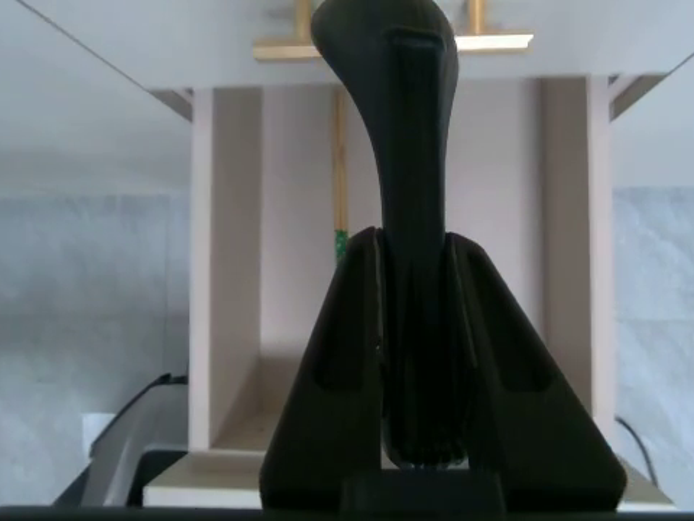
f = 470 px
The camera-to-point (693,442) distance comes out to 81.1 centimeters.
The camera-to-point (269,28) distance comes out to 30.1 centimeters.
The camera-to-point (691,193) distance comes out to 83.1 centimeters.
